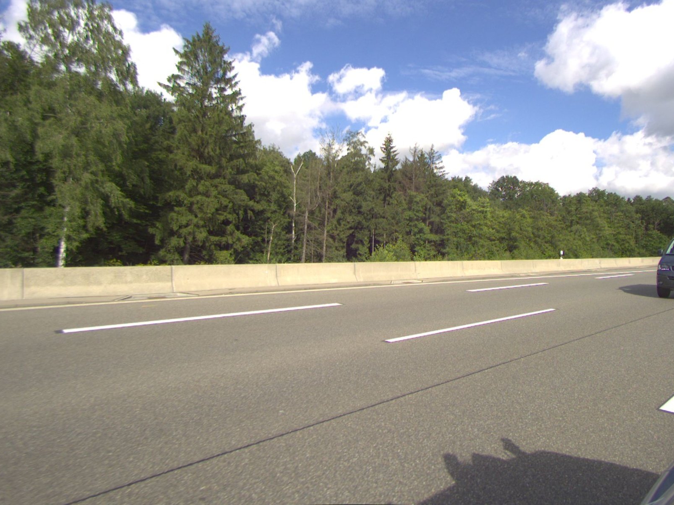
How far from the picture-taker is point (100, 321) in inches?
327

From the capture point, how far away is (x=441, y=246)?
62.3m

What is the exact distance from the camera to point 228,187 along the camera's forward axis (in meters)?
43.4

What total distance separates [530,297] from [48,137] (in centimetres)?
2837

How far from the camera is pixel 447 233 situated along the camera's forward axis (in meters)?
59.2

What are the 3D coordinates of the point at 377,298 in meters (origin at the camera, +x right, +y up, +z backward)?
(1.18, -1.27, -12.10)

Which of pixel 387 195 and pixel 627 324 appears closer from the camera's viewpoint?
pixel 627 324

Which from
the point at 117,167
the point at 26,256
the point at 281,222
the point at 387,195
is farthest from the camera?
the point at 387,195

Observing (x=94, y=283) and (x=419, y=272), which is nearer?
(x=94, y=283)

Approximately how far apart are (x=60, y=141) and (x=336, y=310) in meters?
25.3

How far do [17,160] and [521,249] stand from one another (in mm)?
63264

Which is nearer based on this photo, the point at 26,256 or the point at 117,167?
the point at 117,167

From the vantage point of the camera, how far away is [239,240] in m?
40.6

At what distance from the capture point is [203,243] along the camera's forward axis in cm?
4068

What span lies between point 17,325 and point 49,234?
2947 cm

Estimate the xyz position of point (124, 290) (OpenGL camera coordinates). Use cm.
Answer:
(-594, -102, -1208)

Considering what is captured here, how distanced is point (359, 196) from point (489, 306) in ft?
142

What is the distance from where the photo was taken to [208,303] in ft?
35.8

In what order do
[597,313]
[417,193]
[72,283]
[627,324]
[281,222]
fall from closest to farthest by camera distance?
1. [627,324]
2. [597,313]
3. [72,283]
4. [281,222]
5. [417,193]

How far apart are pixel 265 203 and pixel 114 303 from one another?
3546 cm

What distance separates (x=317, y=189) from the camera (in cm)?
4538

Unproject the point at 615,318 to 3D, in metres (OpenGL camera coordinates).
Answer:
(5.91, -1.36, -8.60)

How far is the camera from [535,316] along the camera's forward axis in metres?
9.05
